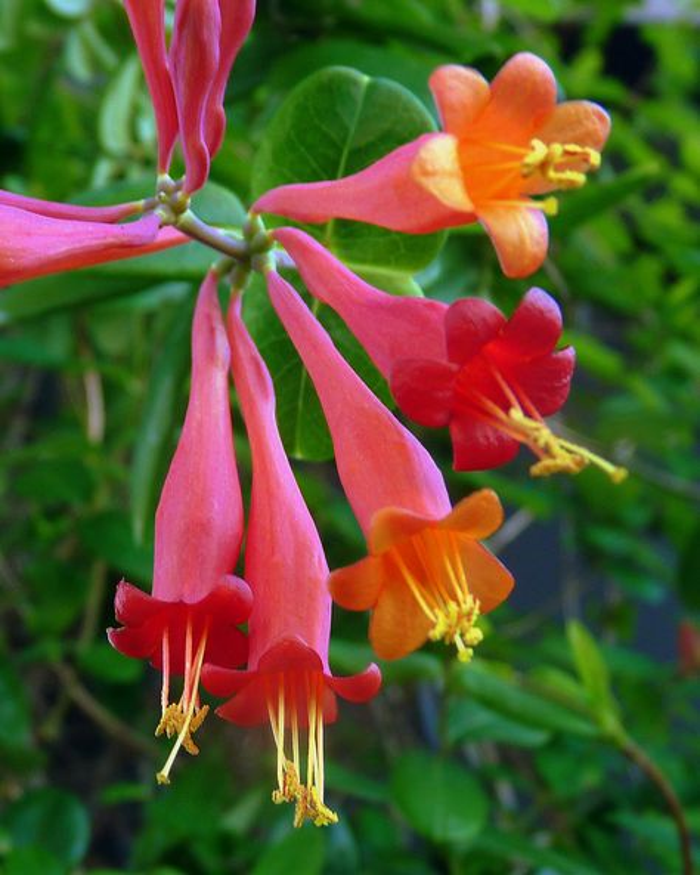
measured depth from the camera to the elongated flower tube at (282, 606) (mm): 181
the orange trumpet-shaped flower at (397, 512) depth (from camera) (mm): 171
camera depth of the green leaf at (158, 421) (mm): 241
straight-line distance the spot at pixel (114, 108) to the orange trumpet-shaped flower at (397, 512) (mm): 170
